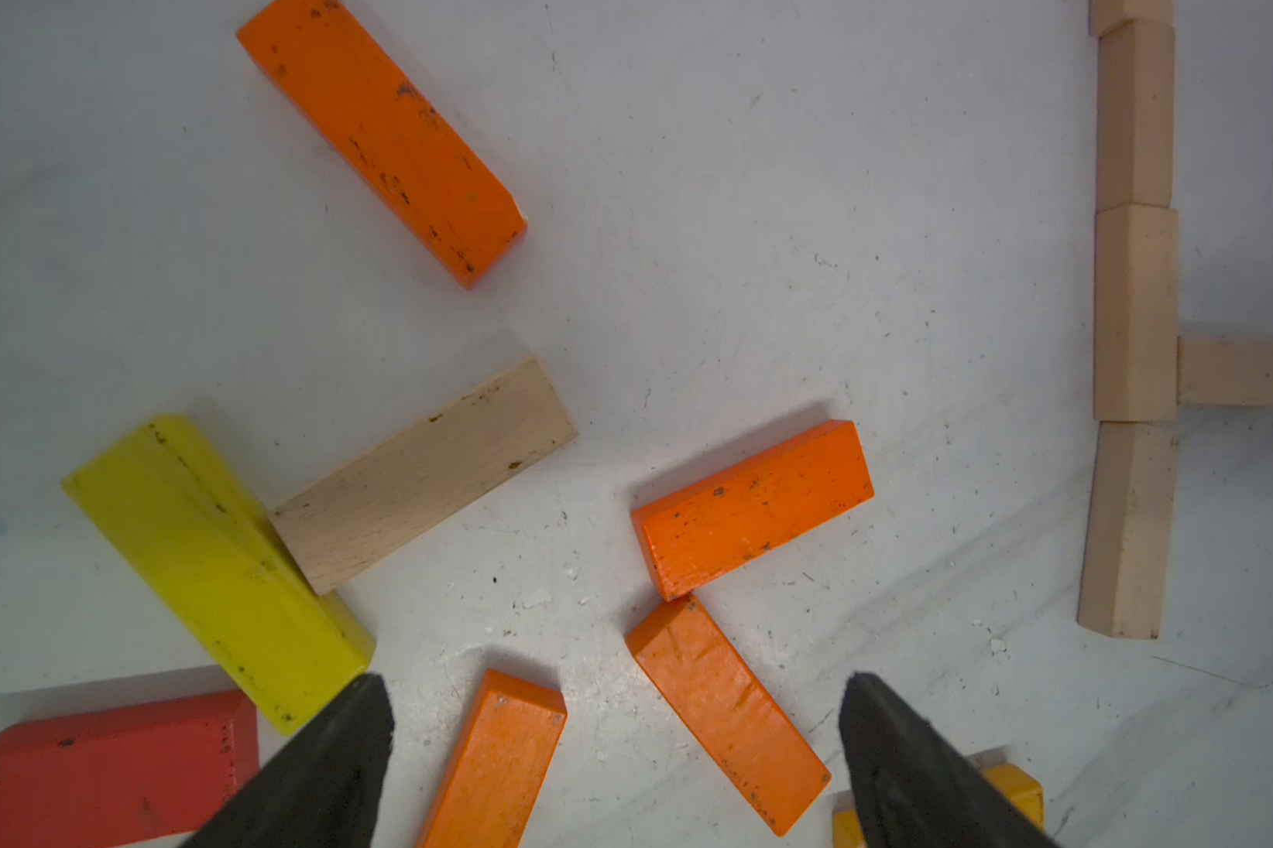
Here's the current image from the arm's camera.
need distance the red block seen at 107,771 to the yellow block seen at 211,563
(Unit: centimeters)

It's about 5.7 centimeters.

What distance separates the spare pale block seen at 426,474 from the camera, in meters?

It's roughly 0.157 meters from the lens.

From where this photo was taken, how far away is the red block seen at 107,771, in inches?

5.5 inches from the camera.

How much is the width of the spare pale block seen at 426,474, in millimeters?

Around 28 millimeters across.

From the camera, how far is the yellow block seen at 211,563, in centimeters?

Its depth is about 14.4 centimeters.

